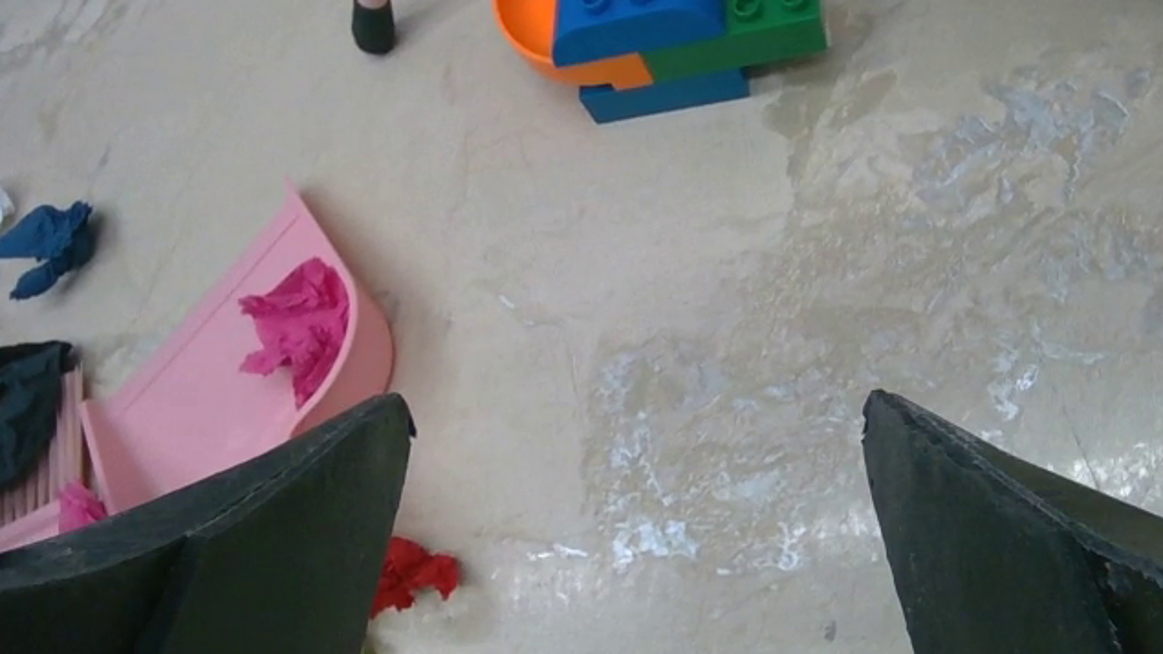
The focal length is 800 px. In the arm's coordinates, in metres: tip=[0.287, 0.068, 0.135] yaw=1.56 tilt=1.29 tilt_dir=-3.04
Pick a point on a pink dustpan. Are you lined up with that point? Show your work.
Pink dustpan: at (198, 414)
Where the gripper would land, going straight down: (771, 554)
Offset right in the picture ≈ -0.247 m
Offset up in the picture ≈ 0.071 m
Picture right, in the arm's axes = (cos(yaw), sin(yaw)) = (cos(1.56), sin(1.56)) = (0.011, 1.000)
Picture up, in the arm's axes = (-sin(yaw), cos(yaw)) = (-1.000, 0.011)
Move = offset right × picture right + offset up × picture up = -0.247 × (0.011, 1.000) + 0.071 × (-1.000, 0.011) = (-0.074, -0.246) m
New position = tip + move = (0.287, 0.068) + (-0.074, -0.246) = (0.213, -0.178) m
Length of the move = √((-0.074)² + (-0.246)²) = 0.257 m
Lined up (within 0.02 m)? 0.257 ≥ 0.02, so no
